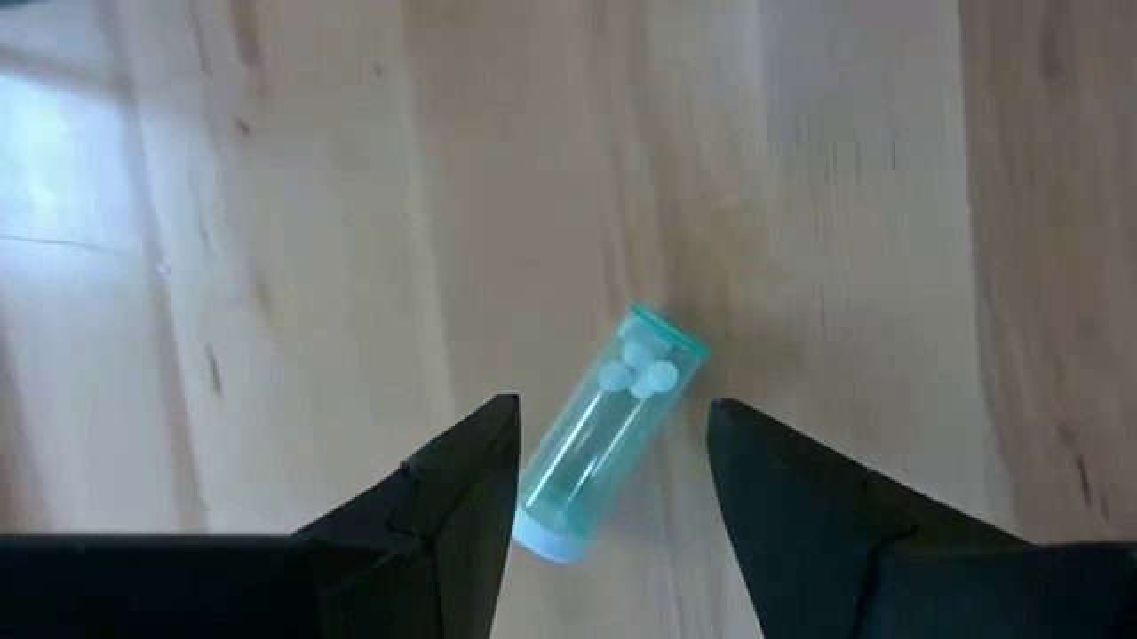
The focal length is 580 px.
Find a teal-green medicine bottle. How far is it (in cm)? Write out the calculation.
Position in the image: (649, 361)
Edges: (530, 547), (670, 325)
Apparent size = √((670 - 530)² + (547 - 325)²) = 262 px
Physical size ≈ 6.5 cm
Distance = focal length × physical size / apparent size = 580 × 6.5 / 262 = 14.4 cm
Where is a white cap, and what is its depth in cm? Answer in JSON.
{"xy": [558, 547], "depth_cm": 14.3}
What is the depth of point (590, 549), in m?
0.158
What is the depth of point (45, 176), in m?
0.177
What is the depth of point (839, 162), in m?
0.138
